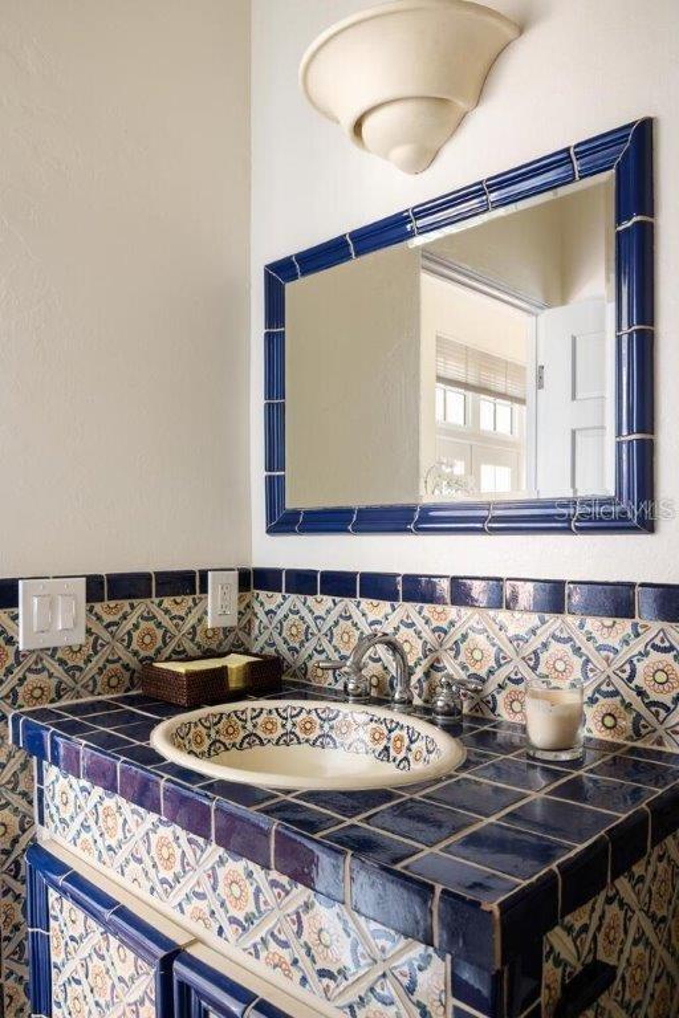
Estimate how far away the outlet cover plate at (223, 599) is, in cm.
160.4
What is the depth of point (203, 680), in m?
1.363
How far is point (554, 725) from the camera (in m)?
1.015
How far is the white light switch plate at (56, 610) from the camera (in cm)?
133.3
